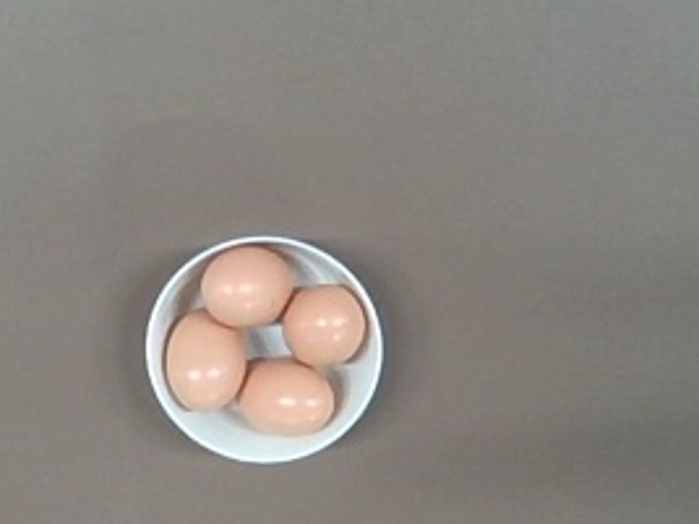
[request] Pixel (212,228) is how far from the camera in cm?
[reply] 54.0 cm
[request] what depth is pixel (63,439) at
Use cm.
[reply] 55.7 cm
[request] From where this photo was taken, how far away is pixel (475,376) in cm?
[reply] 56.5 cm
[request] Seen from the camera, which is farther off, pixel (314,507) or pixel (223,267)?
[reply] Pixel (314,507)
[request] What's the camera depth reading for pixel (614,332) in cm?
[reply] 56.6 cm
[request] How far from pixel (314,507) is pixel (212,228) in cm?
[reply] 17.1 cm
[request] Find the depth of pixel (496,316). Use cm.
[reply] 55.9 cm
